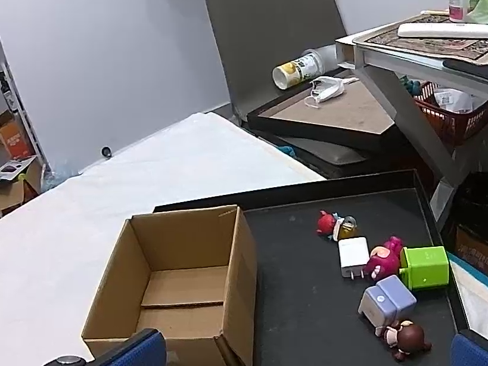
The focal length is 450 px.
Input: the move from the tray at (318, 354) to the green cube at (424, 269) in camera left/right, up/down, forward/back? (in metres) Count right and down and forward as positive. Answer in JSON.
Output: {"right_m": 0.118, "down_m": -0.092, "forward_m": 0.011}
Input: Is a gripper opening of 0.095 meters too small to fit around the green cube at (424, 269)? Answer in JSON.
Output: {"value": false}
